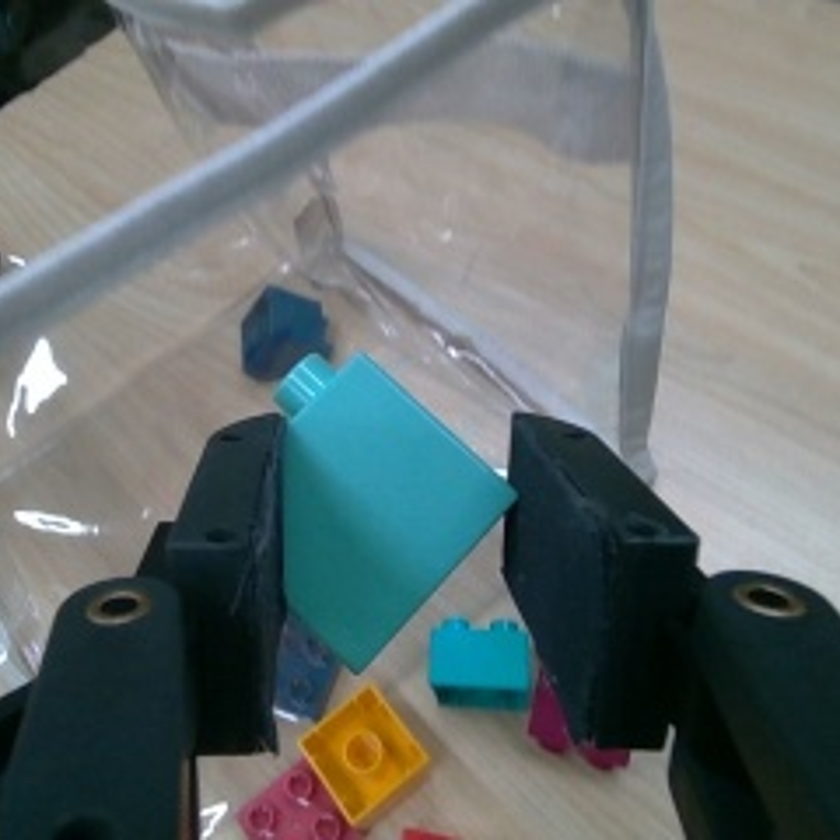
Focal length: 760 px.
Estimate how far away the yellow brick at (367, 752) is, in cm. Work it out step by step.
Real size ≈ 3.2 cm
Edge pixels: (326, 788), (403, 722)
Apparent size = √((403 - 326)² + (788 - 722)²) = 101 px
Distance = focal length · real size / apparent size = 760 · 3.2 / 101 = 24.1 cm
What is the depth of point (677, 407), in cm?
30.9
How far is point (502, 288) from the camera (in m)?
0.362
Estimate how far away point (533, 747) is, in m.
0.254
